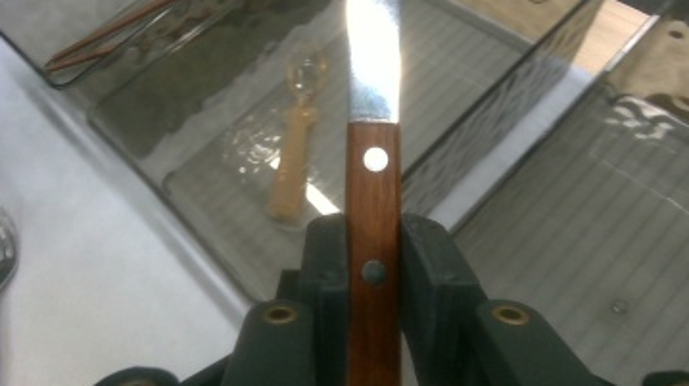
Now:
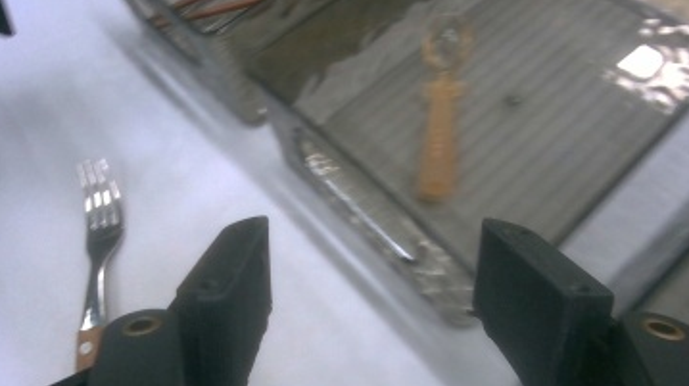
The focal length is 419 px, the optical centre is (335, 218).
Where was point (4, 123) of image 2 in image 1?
out of view
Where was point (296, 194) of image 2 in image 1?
[170, 220]
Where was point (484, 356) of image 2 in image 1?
hidden
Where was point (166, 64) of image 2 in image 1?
[64, 104]
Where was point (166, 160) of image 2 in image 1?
[58, 195]
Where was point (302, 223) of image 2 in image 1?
[173, 247]
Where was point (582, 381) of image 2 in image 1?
on the gripper
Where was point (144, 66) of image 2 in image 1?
[45, 106]
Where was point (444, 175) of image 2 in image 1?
[291, 197]
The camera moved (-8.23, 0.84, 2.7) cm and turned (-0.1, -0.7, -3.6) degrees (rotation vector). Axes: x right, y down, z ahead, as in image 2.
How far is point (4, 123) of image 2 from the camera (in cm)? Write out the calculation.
In image 1: out of view, so can't triangulate
Depth ~ 30.1 cm
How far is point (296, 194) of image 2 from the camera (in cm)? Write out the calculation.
In image 1: (170, 220)
Lens distortion: small
Without the rotation = (170, 220) rotated by (0.1, 0.7, 3.6) degrees = (176, 209)
Shift in x = 176 - 296 = -120 px
Pixels from centre = 176 - 335 = -159 px
Depth = (focal length * move right - pixels from centre * move ahead) / shift = (419 * (-8.23) - (-159) * 2.7) / (-120) = (-3448.37 - (-429.3)) / (-120) = -3019.07 / (-120) = 25.2 cm
